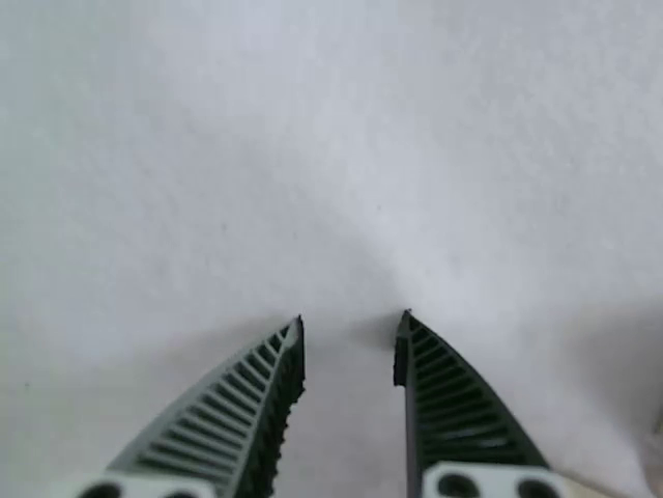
I'd like the distance from the camera to the spot at pixel (157, 341). Report lengths in mm. A rough figure will do.
Answer: About 129 millimetres.
I'd like the distance from the camera to the spot at pixel (178, 210). Report lengths in mm. A rough figure will do.
Answer: About 122 millimetres.
I'd like the distance from the camera to the spot at pixel (149, 97). Report lengths in mm. A rough figure will do.
Answer: About 118 millimetres.
I'd like the distance from the camera to the spot at pixel (55, 183). Report lengths in mm. A rough figure will do.
Answer: About 123 millimetres.
I'd like the distance from the camera to the spot at pixel (501, 167). Report lengths in mm. A rough figure will do.
Answer: About 118 millimetres.
I'd like the distance from the camera to the spot at pixel (267, 156). Report lengths in mm. A rough figure will do.
Answer: About 119 millimetres.
